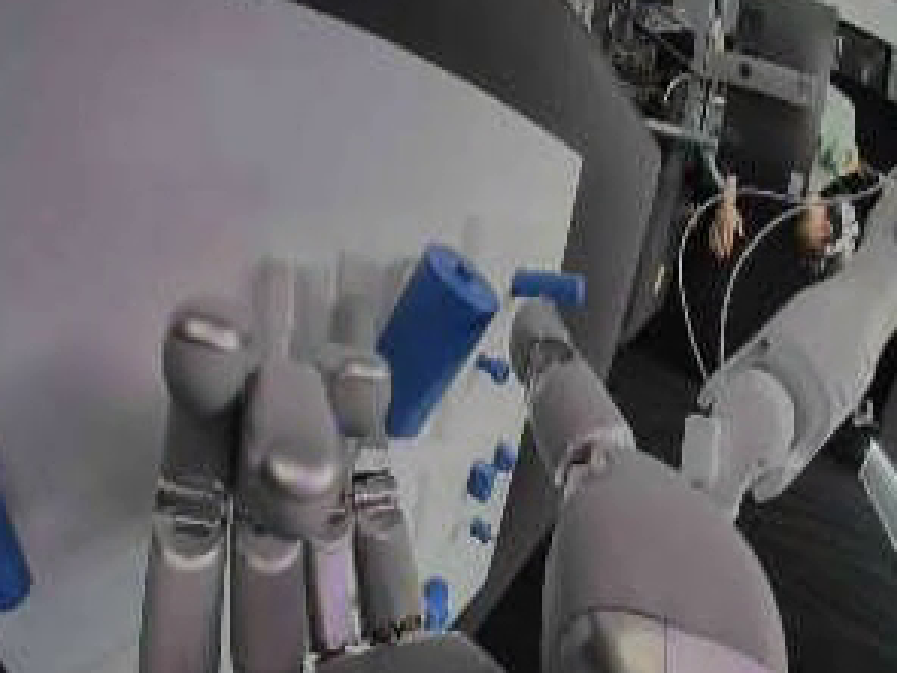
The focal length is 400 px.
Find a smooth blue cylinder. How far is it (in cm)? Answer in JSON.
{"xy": [443, 304], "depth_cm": 15.1}
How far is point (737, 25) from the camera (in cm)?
84.9
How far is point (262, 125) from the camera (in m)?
0.105
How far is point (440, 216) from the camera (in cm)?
18.3
